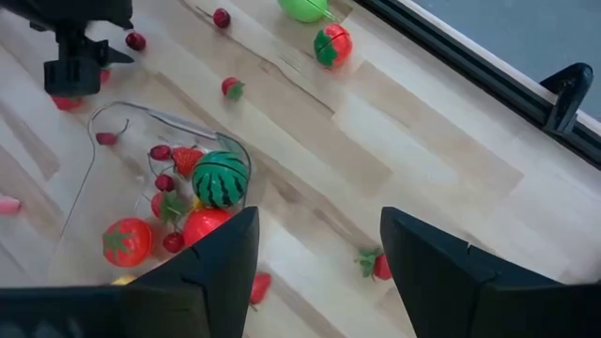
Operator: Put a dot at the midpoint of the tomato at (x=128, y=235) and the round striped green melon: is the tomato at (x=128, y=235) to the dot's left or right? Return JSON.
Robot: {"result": "left"}
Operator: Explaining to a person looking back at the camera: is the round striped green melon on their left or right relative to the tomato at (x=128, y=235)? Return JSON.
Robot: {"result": "left"}
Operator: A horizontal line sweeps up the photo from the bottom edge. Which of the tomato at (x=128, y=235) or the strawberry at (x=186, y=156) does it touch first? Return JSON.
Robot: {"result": "the tomato"}
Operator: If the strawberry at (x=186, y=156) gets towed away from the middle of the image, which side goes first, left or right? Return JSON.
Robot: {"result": "left"}
